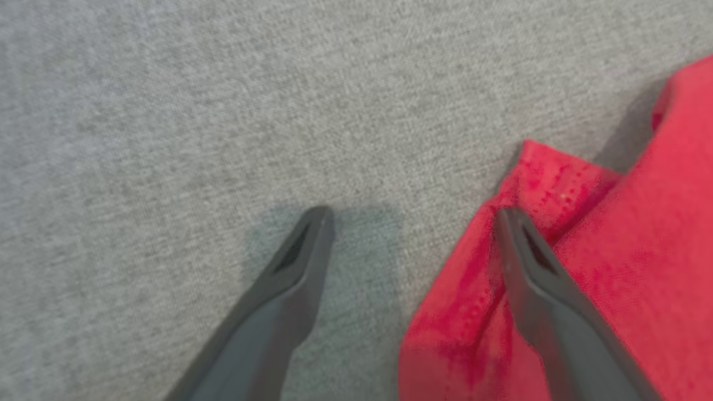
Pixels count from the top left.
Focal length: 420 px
Question: Pixel 687,86 — depth?
Answer: ~3.8 inches

Question: Pixel 459,257 — depth?
Answer: ~3.7 inches

Question: Pixel 118,291 — depth?
Answer: ~3.7 inches

